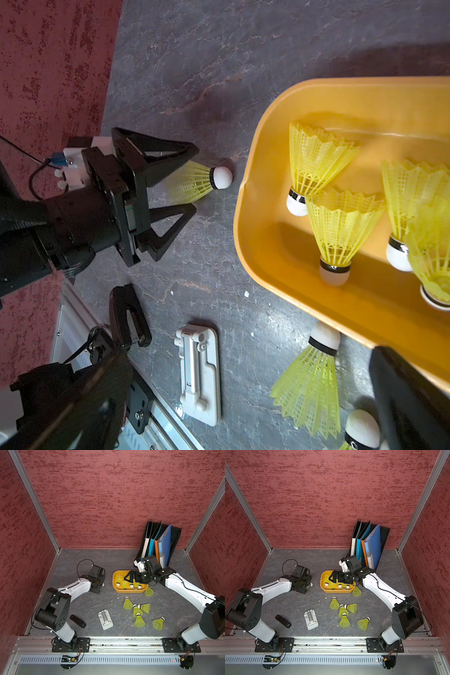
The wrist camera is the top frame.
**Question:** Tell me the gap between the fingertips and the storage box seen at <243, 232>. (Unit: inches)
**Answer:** 6.0 in

